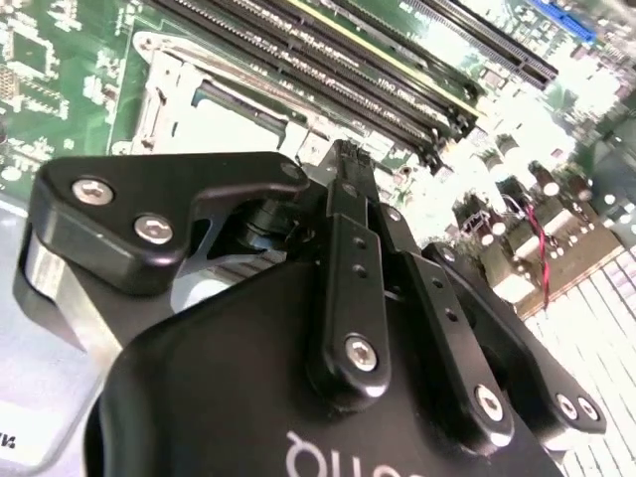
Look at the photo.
What is the depth value of point 395,238, in centimeters? Reply in plain English.
The depth of point 395,238 is 11.9 cm.
I need to know which is nearer the camera, point 435,72 or point 434,249. Reply in plain English.
Of the two, point 435,72 and point 434,249, the one nearest the camera is point 434,249.
Please compare point 511,126 and point 110,196 and say which is nearer to the camera. Reply in plain English.
From the camera's viewpoint, the closer of point 511,126 and point 110,196 is point 110,196.
Answer this for the image: point 601,253 closer to the camera than point 509,293?
yes
